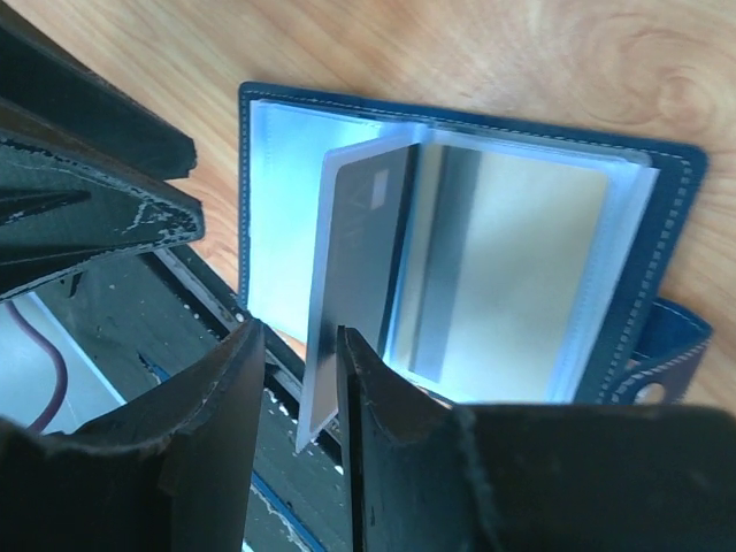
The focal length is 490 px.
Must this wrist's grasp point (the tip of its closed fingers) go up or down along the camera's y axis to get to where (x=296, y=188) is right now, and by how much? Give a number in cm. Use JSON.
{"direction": "up", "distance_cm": 5.2}

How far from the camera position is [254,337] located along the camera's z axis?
13.5 centimetres

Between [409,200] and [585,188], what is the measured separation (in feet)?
0.173

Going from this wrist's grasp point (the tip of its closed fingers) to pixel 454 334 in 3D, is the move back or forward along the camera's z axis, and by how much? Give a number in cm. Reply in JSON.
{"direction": "forward", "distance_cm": 2.7}

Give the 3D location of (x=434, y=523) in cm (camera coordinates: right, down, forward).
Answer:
(0.6, 2.3, 4.6)

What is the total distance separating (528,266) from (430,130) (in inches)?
2.04

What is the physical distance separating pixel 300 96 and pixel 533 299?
0.107m

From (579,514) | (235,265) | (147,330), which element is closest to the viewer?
(579,514)

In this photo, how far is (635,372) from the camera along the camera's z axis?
12.7 centimetres

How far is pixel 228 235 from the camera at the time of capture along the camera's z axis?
0.753 feet

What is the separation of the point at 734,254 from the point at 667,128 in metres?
0.037

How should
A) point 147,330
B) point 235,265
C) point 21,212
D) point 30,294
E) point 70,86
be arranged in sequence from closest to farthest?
1. point 21,212
2. point 70,86
3. point 235,265
4. point 147,330
5. point 30,294

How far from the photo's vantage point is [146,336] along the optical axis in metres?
0.293

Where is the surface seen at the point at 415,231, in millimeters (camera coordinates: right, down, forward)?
(16, -15, 171)

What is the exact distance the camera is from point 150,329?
0.947 ft

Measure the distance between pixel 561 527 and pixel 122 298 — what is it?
0.310 m

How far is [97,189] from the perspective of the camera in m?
0.121

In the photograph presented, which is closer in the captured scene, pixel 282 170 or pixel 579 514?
pixel 579 514

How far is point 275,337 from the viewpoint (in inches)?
9.56

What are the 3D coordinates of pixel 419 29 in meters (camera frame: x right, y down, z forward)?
(0.016, -0.078, 0.157)

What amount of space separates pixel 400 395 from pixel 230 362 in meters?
0.040

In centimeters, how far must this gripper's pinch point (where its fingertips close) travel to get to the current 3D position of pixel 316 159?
7.0

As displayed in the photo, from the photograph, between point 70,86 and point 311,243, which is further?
point 311,243

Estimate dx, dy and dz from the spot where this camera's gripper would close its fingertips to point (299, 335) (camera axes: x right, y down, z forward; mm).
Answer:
(-10, 10, 75)

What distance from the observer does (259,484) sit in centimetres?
27.7

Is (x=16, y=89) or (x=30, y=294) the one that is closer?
(x=16, y=89)

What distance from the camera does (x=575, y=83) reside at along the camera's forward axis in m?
0.142
